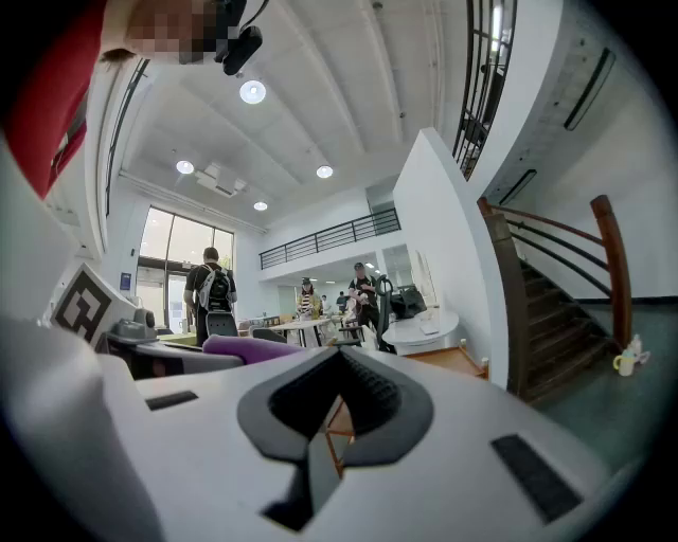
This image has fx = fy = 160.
Check whether the distance from the camera to pixel (282, 320) exceeds 40 feet.
=> nope
Need the farther of pixel (331, 251) and pixel (271, 354) from the camera. Tell me briefly.
=> Comparing pixel (271, 354) and pixel (331, 251), the more distant object is pixel (331, 251).
How much further from the camera does pixel (252, 322) appear to be than pixel (249, 134) in feet? Tell me briefly.
=> Pixel (252, 322) is farther from the camera than pixel (249, 134) by 4.6 feet.
Give me the range from the camera to pixel (360, 166). Report lengths in feet. Tell me briefly.
=> Pixel (360, 166) lies at roughly 15.5 feet from the camera.
What's the distance between pixel (282, 320) and pixel (249, 134) in feet? Tell me briefly.
=> The Euclidean distance from pixel (282, 320) to pixel (249, 134) measures 18.0 feet.
From this vantage point, how far off is pixel (344, 257) in feet? Tell me briefly.
=> From the lens, pixel (344, 257) is about 15.6 feet away.
Compute the norm of the vector from pixel (252, 322) to pixel (360, 166). Report lengths in feet. Tell me briefly.
=> The vector from pixel (252, 322) to pixel (360, 166) has a length of 19.9 feet.
